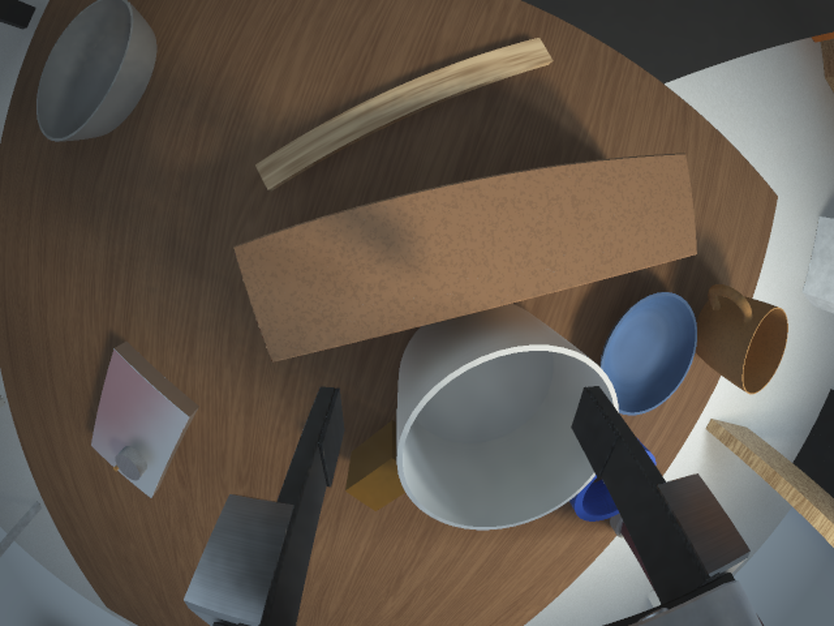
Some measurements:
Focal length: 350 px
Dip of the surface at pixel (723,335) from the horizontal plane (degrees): 87 degrees
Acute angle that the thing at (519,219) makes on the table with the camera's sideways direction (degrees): 14 degrees
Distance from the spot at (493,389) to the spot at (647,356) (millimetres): 155mm
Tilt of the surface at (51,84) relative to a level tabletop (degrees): 82 degrees
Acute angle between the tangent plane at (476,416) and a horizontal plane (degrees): 0 degrees
